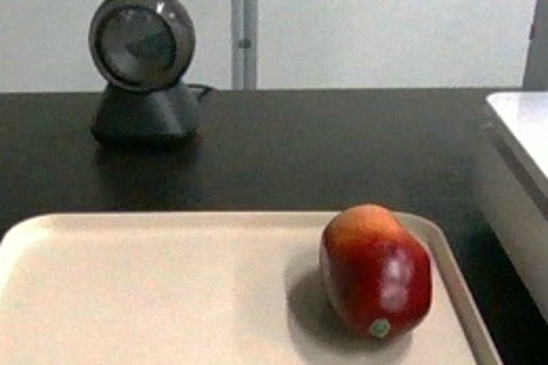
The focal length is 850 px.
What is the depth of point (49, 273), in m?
0.56
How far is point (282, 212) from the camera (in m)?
0.61
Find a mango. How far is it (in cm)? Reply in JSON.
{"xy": [376, 269], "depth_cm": 46.3}
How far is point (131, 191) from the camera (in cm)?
67.7
